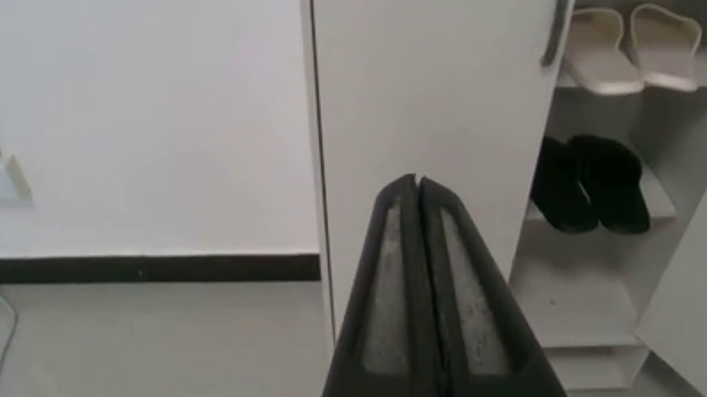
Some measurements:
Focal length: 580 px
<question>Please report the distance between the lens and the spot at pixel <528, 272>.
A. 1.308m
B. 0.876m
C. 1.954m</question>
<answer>B</answer>
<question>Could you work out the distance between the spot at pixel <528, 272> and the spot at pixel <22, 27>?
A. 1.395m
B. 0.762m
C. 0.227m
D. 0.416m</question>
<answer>B</answer>
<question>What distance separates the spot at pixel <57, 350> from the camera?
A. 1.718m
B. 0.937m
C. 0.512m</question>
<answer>B</answer>
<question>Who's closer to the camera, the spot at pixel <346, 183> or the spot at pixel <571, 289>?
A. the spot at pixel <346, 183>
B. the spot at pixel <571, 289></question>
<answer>A</answer>
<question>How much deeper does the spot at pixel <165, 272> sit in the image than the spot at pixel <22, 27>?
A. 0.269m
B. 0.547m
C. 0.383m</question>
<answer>A</answer>
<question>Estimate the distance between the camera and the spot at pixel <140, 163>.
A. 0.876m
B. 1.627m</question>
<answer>A</answer>
